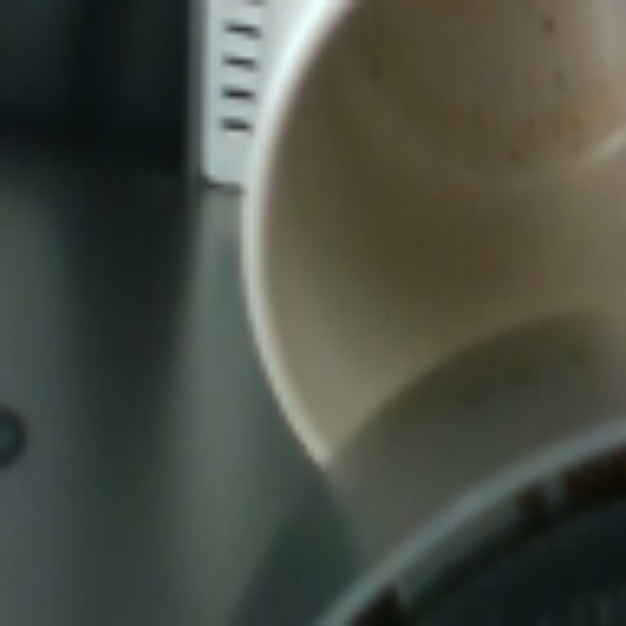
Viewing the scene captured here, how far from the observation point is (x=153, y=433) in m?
0.323

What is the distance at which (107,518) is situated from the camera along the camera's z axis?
308 mm

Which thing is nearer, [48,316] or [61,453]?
[61,453]

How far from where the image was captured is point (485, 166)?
350 millimetres

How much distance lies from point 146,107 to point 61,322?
0.059 meters

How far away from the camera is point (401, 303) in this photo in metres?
0.324

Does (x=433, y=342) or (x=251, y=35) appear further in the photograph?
(x=251, y=35)

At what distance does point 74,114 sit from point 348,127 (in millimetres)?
88

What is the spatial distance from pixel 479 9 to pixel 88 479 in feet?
0.349

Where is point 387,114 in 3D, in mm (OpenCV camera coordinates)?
(16, -28, 345)

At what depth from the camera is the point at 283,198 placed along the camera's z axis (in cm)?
28.2

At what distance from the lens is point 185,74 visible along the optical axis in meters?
0.380

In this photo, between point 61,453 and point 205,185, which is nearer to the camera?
point 61,453

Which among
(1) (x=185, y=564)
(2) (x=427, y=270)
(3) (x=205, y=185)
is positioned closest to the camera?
(1) (x=185, y=564)

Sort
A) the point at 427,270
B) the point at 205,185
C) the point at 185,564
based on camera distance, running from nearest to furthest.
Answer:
the point at 185,564 → the point at 427,270 → the point at 205,185

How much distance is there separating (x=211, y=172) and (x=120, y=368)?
0.166 feet

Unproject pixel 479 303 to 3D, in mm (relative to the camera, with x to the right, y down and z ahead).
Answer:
(35, -1, 333)

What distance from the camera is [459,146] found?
350mm

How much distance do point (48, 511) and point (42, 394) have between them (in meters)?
0.025

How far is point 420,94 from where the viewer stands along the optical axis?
1.139 feet

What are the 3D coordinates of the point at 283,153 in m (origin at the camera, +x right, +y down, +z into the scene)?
(-0.005, -0.018, 0.273)

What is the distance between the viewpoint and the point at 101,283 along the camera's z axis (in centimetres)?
35.0
